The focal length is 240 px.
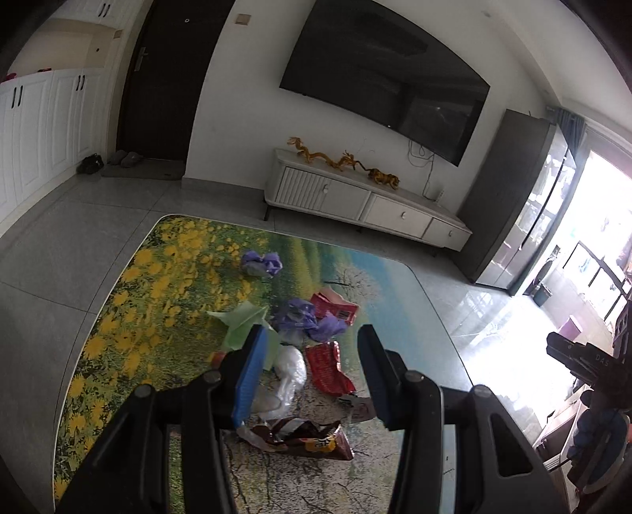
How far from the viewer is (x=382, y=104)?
1321 mm

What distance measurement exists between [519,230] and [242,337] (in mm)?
2366

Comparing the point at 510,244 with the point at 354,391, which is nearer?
the point at 354,391

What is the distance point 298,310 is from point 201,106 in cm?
156.4

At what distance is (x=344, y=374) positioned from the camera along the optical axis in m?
0.260

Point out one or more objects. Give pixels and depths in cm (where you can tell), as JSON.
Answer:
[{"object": "green paper", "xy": [241, 322], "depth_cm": 24.3}, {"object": "wall TV", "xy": [383, 79], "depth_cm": 120.1}, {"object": "brown snack bag", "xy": [303, 437], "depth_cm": 18.1}, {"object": "lone purple wrapper", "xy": [263, 263], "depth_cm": 35.8}, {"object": "clear plastic bag", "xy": [290, 372]}, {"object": "red wrapper", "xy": [325, 368], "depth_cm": 26.8}]

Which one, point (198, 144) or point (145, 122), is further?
point (145, 122)

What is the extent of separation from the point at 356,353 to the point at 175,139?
7.498 ft

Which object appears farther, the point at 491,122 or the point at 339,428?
the point at 491,122

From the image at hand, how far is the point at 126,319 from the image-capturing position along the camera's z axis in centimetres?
23.1

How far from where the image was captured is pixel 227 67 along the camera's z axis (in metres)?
1.052

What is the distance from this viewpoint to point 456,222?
1817 mm

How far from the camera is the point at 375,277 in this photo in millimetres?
488

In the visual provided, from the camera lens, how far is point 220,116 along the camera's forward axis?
4.116 ft

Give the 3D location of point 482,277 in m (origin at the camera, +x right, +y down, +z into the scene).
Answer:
(1.571, 0.101, 1.848)

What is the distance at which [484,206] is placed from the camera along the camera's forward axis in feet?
5.893

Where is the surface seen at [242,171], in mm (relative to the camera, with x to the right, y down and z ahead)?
(-481, -647, 1518)

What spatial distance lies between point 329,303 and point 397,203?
1.446m
